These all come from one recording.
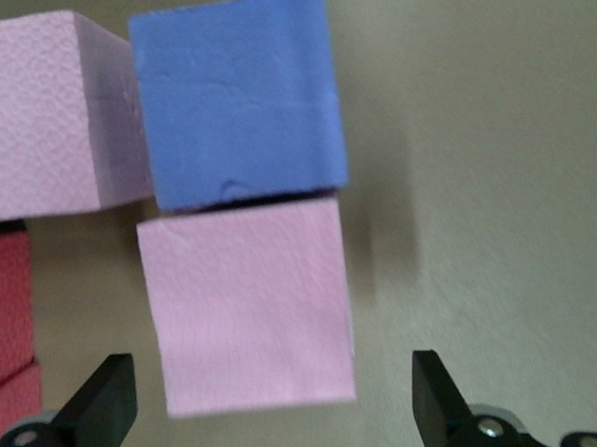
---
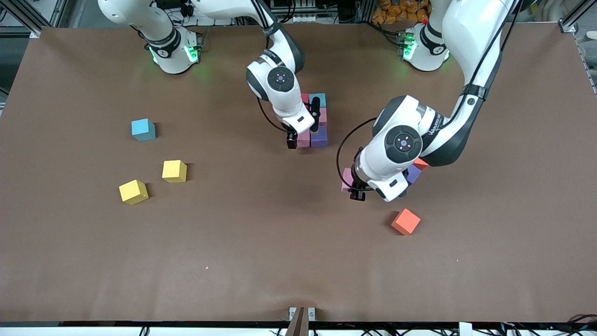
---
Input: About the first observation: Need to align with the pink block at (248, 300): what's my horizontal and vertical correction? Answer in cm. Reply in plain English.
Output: The offset is 0.6 cm left and 2.8 cm up.
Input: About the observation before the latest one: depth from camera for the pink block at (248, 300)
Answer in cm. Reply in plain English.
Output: It's roughly 14.0 cm from the lens.
